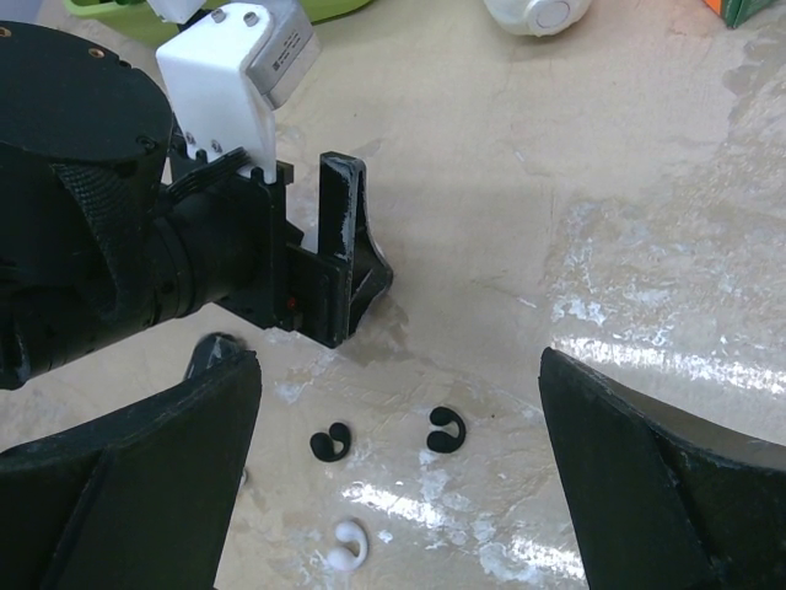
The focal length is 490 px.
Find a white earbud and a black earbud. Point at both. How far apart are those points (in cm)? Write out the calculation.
White earbud: pixel (342, 559), depth ≈ 29.5 cm
Black earbud: pixel (323, 449), depth ≈ 31.3 cm
Difference across the image ≈ 6.5 cm
Depth difference = 31.3 - 29.5 = 1.8 cm
Straight-line distance = √(difference across the image² + depth difference²) = √(6.5² + 1.8²) = 6.7 cm
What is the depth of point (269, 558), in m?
0.319
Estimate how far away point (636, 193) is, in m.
0.282
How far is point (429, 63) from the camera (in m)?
0.364
